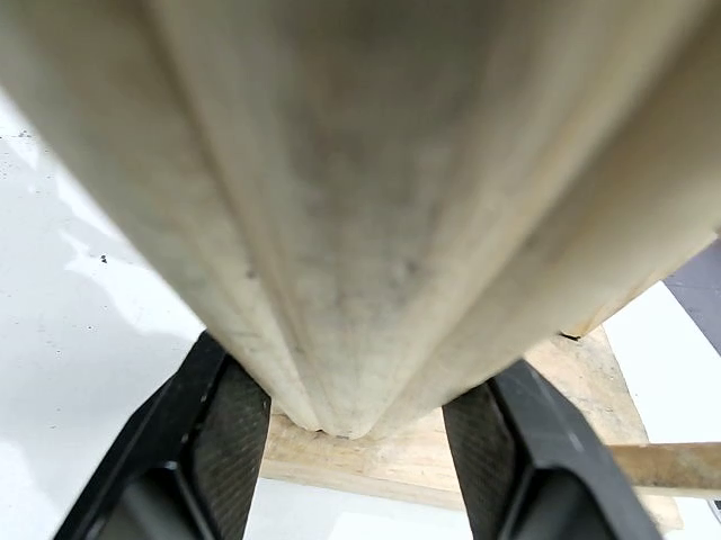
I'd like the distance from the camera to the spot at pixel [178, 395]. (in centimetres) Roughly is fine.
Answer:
Its depth is about 6cm.
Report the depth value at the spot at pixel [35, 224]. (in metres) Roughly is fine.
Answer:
Somewhere near 0.16m.
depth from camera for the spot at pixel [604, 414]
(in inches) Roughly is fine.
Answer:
Its depth is about 7in.
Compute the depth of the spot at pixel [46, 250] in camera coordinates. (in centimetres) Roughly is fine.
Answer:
I'd say 16cm.
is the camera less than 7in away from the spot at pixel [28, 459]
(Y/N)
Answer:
Y
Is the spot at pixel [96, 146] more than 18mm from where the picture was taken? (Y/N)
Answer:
Y
